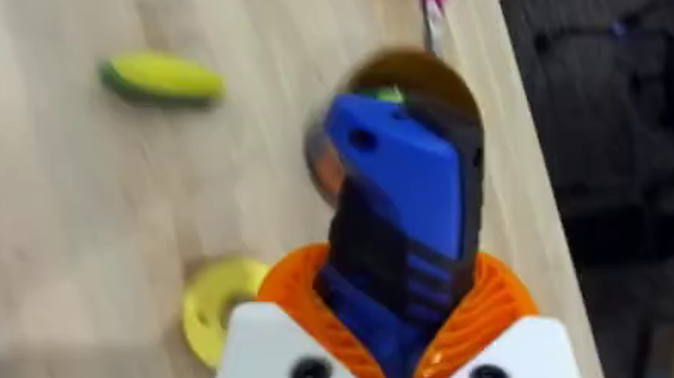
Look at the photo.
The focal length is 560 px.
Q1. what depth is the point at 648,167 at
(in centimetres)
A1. I'd estimate 217.5 centimetres.

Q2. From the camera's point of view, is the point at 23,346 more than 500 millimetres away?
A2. no

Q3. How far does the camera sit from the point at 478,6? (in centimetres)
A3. About 63.8 centimetres from the camera.

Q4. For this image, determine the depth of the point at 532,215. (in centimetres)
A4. Its depth is about 63.5 centimetres.

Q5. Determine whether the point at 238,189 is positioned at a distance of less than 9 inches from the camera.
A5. no

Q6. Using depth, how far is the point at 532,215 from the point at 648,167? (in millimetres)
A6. About 1857 millimetres, straight-line.

